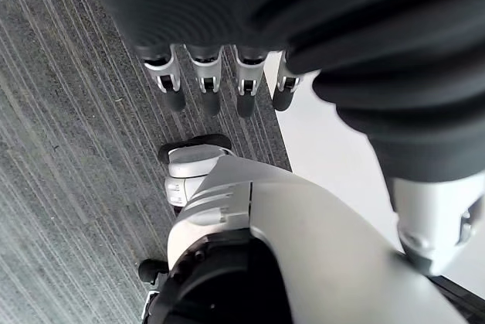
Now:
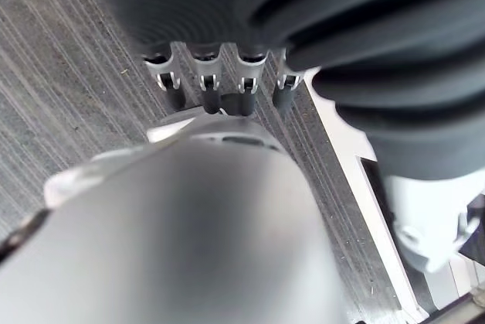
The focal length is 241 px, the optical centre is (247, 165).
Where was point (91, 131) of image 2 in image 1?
[72, 151]
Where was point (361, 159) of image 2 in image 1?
hidden
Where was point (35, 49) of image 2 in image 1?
[28, 64]
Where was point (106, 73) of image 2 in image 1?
[100, 99]
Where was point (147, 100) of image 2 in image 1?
[137, 129]
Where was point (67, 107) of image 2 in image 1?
[51, 124]
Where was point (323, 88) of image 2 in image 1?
on the gripper
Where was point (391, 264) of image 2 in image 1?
hidden
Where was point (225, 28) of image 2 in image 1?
on the gripper
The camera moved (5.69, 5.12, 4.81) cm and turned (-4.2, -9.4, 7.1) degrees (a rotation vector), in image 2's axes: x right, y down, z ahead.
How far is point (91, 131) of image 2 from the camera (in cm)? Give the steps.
Match in image 1: (72, 151)
Lens distortion: small
With the camera's turn undone = (72, 151) rotated by (4.2, 9.4, -7.1) degrees = (124, 153)
Disparity in x = 124 - 91 = 33 px
Pixels from centre = 124 - 247 = -123 px
Depth = (focal length · move right - pixels from centre · move ahead) / disparity = (241 · 5.69 - (-123) · 4.81) / 33 = (1371.29 - (-591.63)) / 33 = 1962.92 / 33 = 59.5 cm
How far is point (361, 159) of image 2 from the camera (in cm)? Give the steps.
Match in image 1: hidden, so can't triangulate
Depth by eye ≈ 62.0 cm
